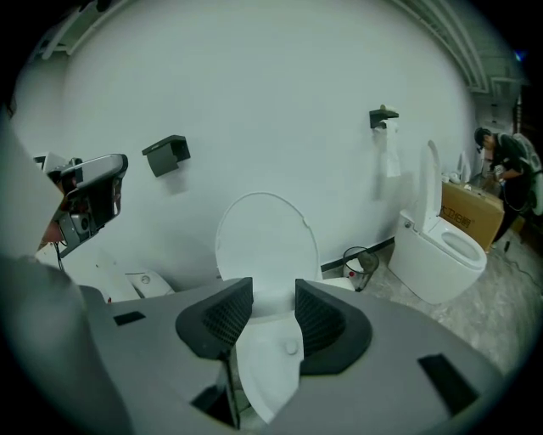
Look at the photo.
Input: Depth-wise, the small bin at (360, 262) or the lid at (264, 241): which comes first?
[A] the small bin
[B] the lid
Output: [B] the lid
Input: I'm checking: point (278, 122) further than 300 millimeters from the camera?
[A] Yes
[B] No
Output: [A] Yes
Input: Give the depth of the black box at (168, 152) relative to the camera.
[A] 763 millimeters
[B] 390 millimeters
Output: [B] 390 millimeters
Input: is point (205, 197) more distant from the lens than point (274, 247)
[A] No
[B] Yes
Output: [B] Yes
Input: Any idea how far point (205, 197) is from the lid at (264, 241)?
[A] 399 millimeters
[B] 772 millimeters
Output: [A] 399 millimeters
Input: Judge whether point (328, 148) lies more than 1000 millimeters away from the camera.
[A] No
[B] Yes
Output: [A] No
